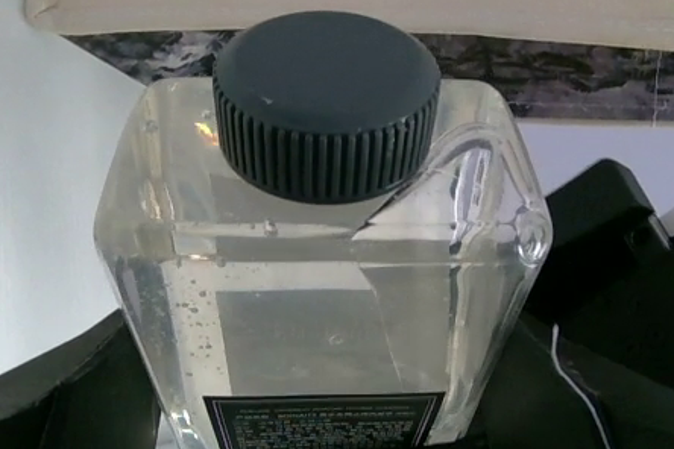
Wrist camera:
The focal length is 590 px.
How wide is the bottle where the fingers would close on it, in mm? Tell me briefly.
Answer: That'd be about 72 mm.
